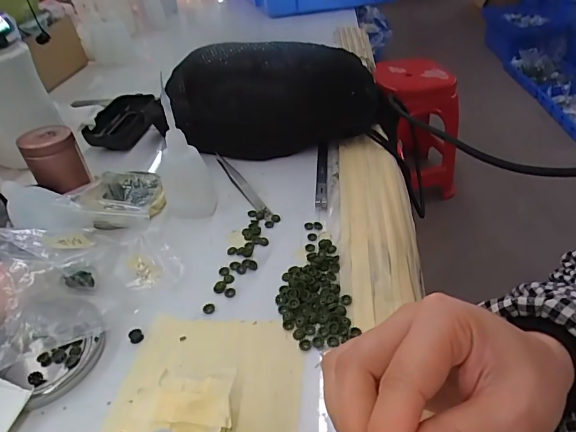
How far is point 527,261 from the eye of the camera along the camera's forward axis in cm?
165.1

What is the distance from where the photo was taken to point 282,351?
10.56 inches

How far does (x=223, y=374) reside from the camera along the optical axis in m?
0.225

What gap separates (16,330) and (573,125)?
2390mm

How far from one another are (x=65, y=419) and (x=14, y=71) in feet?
1.137

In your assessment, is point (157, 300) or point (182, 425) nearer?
point (182, 425)

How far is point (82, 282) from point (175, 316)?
0.079 meters

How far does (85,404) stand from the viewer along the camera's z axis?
253 millimetres

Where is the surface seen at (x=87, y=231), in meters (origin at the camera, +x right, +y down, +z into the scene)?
(-0.162, 0.013, 0.346)

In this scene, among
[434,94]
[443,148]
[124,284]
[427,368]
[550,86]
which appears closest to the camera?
[427,368]

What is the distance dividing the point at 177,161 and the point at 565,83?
270.0 cm

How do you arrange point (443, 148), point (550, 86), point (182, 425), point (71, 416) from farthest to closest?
point (550, 86) → point (443, 148) → point (71, 416) → point (182, 425)

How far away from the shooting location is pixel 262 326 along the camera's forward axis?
28.7 centimetres

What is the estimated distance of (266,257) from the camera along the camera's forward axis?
337 mm

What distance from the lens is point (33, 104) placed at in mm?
453

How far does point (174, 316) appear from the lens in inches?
11.63

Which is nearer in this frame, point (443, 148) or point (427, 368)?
point (427, 368)

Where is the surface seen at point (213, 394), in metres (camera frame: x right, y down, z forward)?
(-0.038, 0.093, 0.215)

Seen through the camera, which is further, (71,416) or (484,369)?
(71,416)

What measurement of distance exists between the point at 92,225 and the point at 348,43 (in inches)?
26.18

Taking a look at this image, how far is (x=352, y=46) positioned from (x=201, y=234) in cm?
63.6

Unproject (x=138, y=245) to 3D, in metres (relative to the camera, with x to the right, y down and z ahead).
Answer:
(-0.126, 0.025, 0.358)

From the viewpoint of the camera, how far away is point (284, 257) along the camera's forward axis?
13.17 inches
